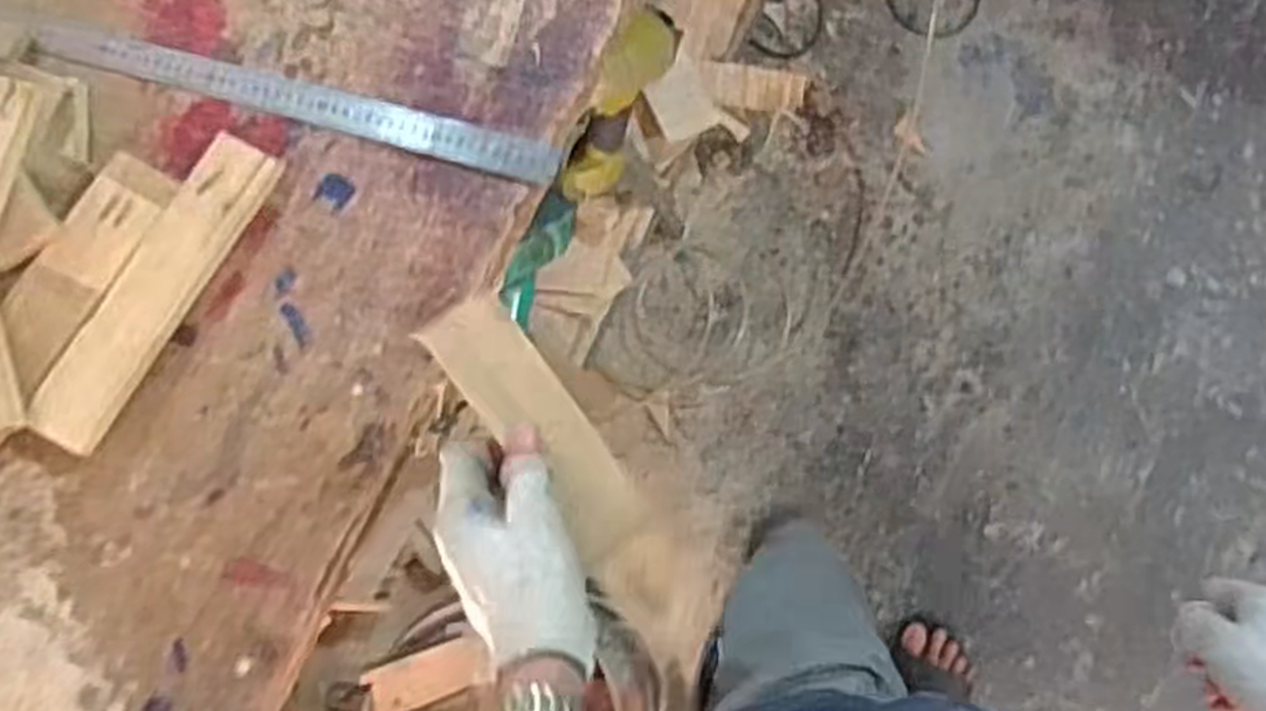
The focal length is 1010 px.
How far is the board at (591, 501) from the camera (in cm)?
61.3
